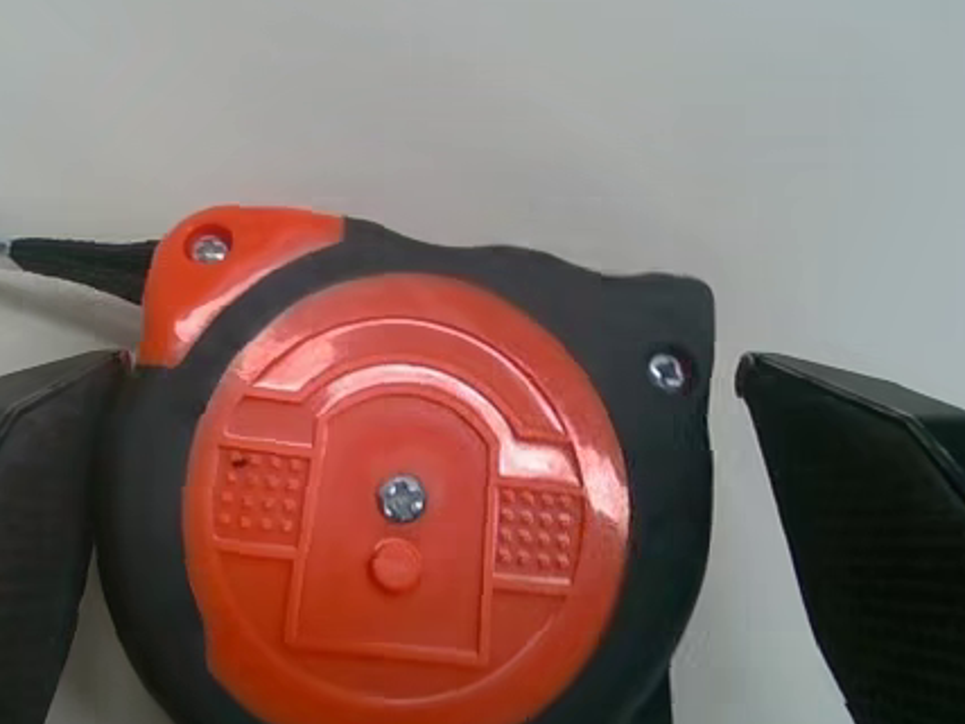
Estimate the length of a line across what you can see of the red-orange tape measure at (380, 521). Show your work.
Real size ~ 5.6 cm
Endpoints: (110, 474), (700, 577)
Apparent size = sqrt((700 - 110)**2 + (577 - 474)**2) = 599 px
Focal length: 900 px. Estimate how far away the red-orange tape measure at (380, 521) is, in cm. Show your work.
Depth = focal length * real size / apparent size = 900 * 5.6 / 599 = 8.4 cm
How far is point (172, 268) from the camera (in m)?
0.089
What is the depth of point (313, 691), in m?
0.075
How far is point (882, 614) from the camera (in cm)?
7.4
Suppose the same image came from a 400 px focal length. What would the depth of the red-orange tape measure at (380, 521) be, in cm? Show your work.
Depth = focal length * real size / apparent size = 400 * 5.6 / 599 = 3.7 cm
